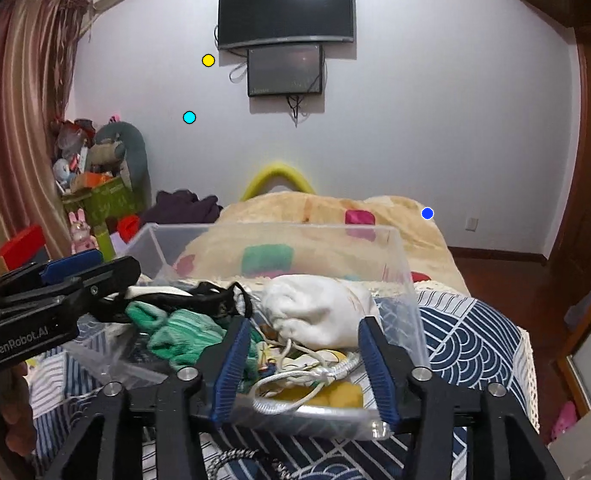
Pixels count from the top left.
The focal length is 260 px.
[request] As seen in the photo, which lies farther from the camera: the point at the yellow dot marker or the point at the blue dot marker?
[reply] point at the yellow dot marker
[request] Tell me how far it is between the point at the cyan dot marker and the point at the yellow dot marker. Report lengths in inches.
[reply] 14.7
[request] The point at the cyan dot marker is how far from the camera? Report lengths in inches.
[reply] 55.1
